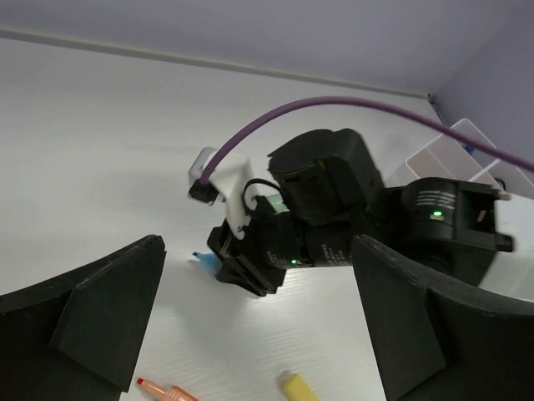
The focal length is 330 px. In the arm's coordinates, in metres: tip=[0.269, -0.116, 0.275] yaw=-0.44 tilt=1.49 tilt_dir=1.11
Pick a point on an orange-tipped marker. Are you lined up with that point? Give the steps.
Orange-tipped marker: pixel (147, 384)
Where the gripper would land if lowered straight down: (179, 349)
Error right in the picture: about -0.026 m
Error up in the picture: about -0.036 m
Picture right, in the arm's axes = (cos(yaw), sin(yaw)) = (cos(-0.44), sin(-0.44)) = (0.905, -0.426)
Picture up, in the arm's axes = (-sin(yaw), cos(yaw)) = (0.426, 0.905)
Move = error right * picture right + error up * picture up = -0.026 * (0.905, -0.426) + (-0.036) * (0.426, 0.905) = (-0.039, -0.022) m
New position = tip + move = (0.269, -0.116) + (-0.039, -0.022) = (0.230, -0.138) m
Distance to move = sqrt((-0.039)^2 + (-0.022)^2) = 0.045 m
Lined up (within 0.02 m)? 0.045 >= 0.02, so no
